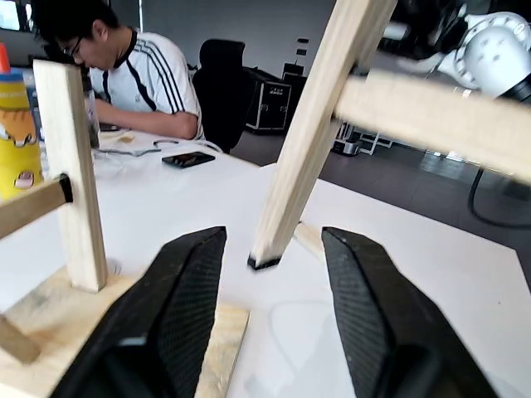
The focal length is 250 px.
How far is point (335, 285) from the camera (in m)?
0.086
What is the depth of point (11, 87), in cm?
39.1
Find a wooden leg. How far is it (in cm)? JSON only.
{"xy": [58, 82], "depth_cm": 19.1}
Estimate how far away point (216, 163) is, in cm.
80.3
